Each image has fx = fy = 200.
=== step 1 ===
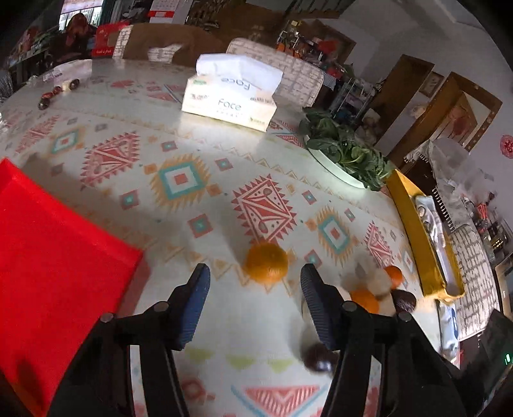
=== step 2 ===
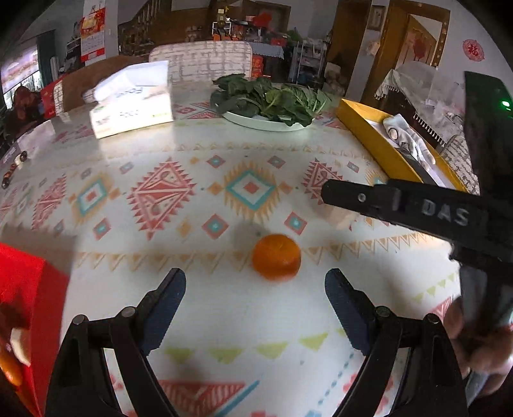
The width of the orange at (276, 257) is 0.034 m.
